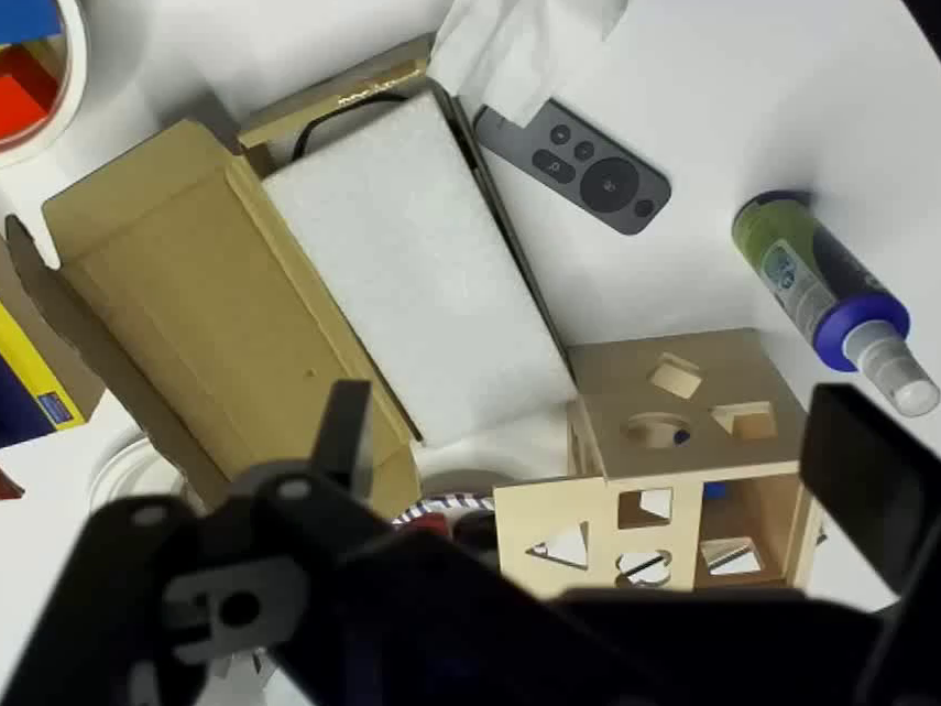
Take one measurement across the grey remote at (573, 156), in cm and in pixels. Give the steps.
True size ≈ 4.6 cm
Endpoints: (553, 189), (592, 128)
Apparent size = √((592 - 553)² + (189 - 128)²) = 72 px
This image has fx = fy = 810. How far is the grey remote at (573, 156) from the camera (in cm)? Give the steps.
Depth = focal length · true size / apparent size = 810 · 4.6 / 72 = 51.7 cm
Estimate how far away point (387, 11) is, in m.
0.472
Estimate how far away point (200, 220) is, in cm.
46.9
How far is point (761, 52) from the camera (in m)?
0.492
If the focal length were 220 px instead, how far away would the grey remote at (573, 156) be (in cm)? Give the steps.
Depth = focal length · true size / apparent size = 220 · 4.6 / 72 = 14.1 cm
